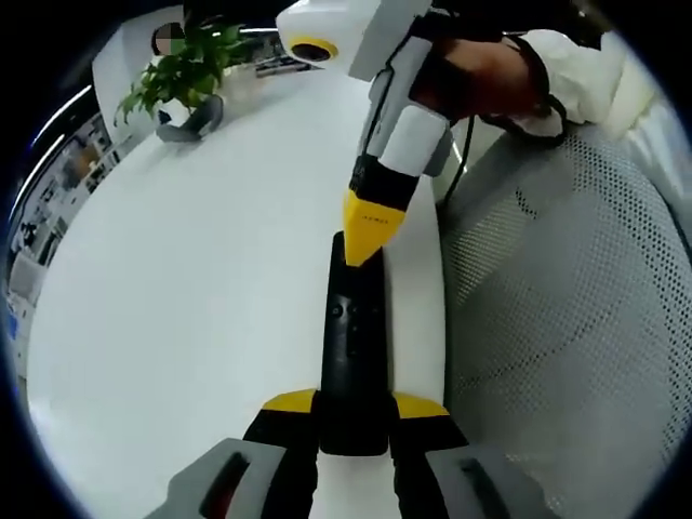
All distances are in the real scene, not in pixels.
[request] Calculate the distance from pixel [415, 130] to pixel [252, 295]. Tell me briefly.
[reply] Approximately 149 mm.
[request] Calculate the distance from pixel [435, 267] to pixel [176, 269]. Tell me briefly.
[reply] Approximately 232 mm.
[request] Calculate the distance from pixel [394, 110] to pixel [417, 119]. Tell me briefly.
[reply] Approximately 10 mm.
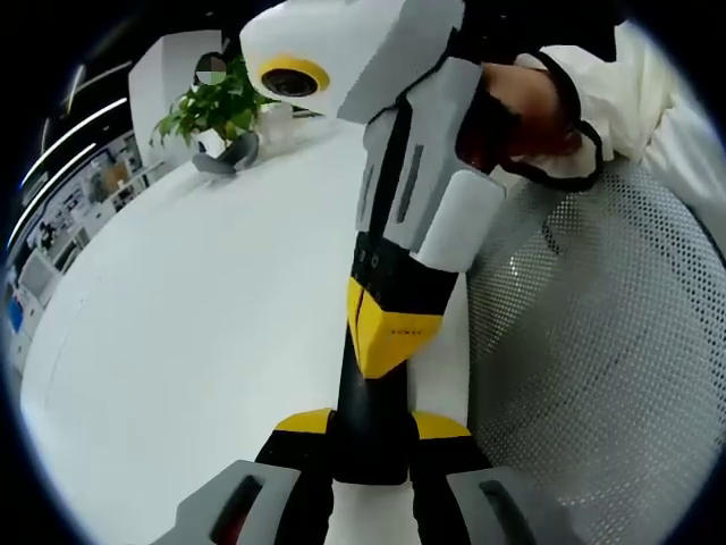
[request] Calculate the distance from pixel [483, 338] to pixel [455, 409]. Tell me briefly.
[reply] Approximately 61 mm.
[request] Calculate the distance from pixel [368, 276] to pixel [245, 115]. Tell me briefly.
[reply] Approximately 574 mm.
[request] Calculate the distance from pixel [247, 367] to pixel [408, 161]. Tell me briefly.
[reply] Approximately 153 mm.
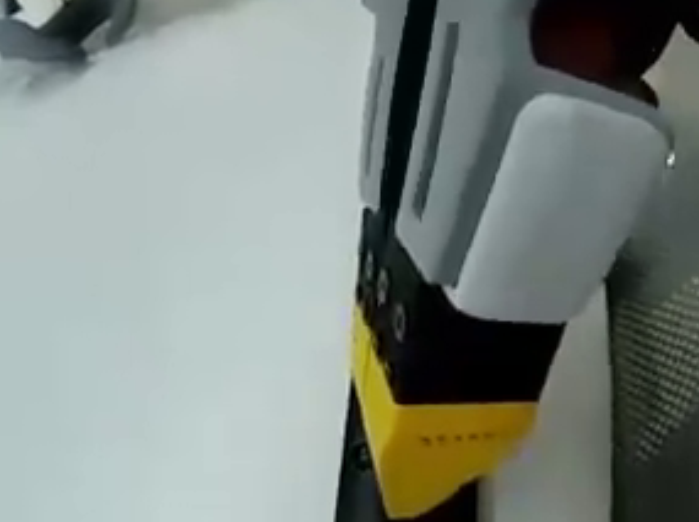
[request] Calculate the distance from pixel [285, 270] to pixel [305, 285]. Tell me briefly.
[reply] Approximately 12 mm.
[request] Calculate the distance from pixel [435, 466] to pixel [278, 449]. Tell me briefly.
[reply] Approximately 69 mm.
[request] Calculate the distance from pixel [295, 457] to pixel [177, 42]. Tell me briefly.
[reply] Approximately 424 mm.
